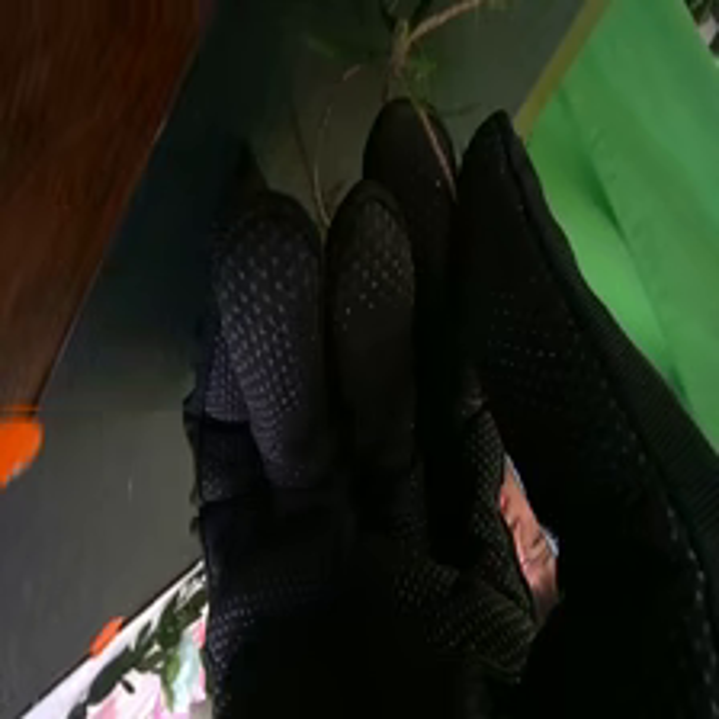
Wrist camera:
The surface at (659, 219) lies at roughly 112.6 cm from the camera.
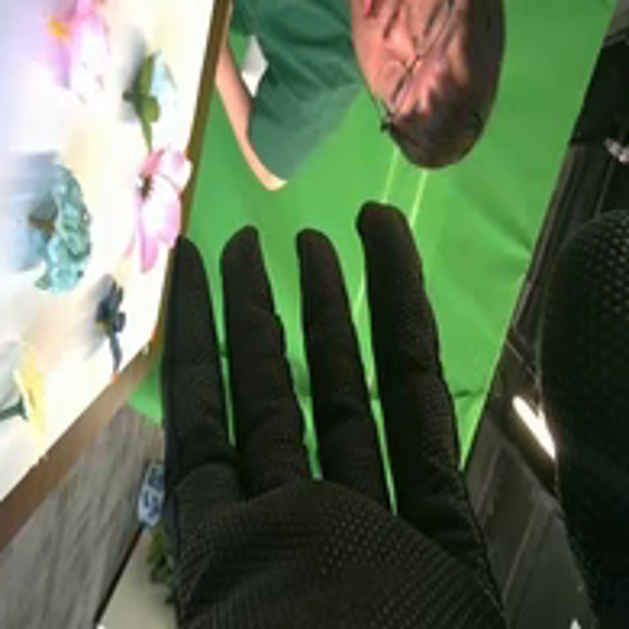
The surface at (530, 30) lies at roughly 125.6 cm from the camera.
